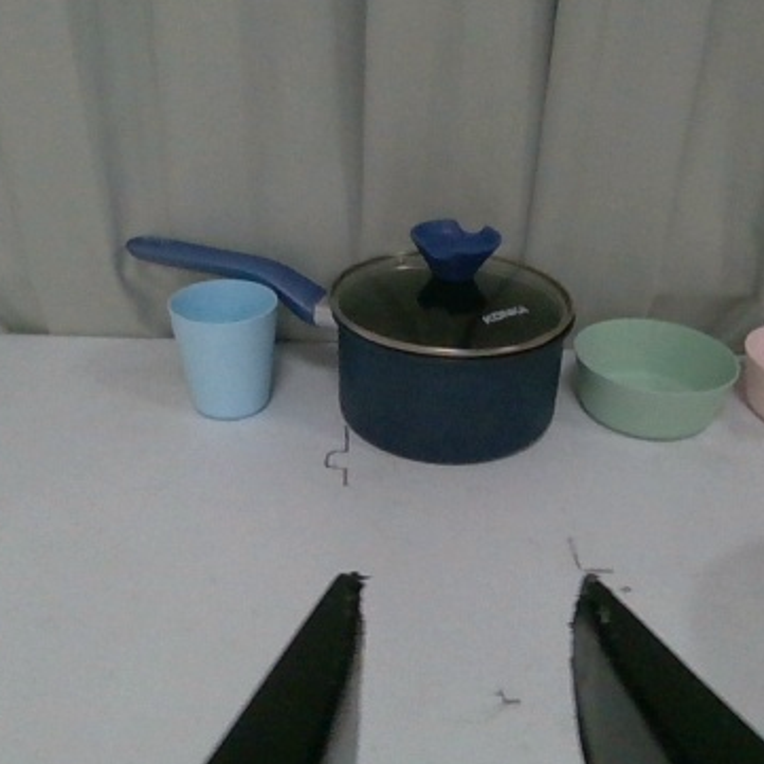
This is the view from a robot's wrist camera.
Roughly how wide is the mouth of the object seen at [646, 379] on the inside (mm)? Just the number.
106
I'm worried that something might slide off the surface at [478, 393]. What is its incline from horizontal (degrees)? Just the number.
84
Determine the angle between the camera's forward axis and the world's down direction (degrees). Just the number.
60
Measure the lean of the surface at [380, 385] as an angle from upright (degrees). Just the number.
7
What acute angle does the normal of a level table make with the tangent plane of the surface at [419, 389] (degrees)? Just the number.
7
